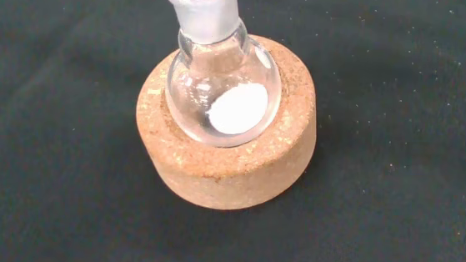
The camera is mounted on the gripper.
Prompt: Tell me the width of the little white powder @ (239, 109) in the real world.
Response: 2.5 centimeters

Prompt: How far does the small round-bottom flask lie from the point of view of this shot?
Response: 19.2 centimeters

